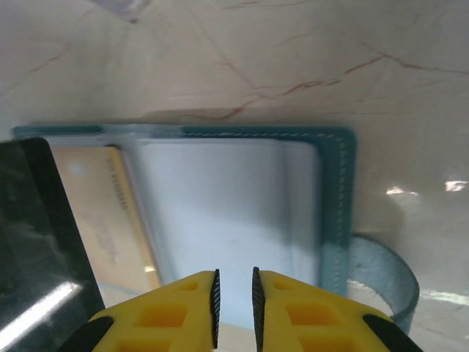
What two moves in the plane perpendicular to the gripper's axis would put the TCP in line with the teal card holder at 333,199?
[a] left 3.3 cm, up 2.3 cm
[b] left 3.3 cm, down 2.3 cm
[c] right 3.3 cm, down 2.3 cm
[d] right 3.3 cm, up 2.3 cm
[d] right 3.3 cm, up 2.3 cm
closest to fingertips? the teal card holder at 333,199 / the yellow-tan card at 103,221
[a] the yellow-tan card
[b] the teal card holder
[b] the teal card holder
